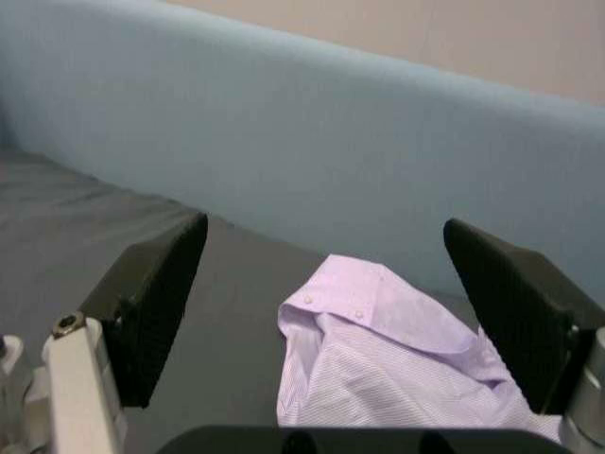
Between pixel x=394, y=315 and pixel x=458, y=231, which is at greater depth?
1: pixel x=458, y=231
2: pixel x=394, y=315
2
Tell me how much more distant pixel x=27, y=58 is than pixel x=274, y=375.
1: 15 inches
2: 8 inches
1
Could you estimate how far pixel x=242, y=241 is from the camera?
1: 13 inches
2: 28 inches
2
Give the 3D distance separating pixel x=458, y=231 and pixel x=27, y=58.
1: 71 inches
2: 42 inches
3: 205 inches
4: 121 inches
2
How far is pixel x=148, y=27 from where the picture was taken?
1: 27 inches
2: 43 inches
1
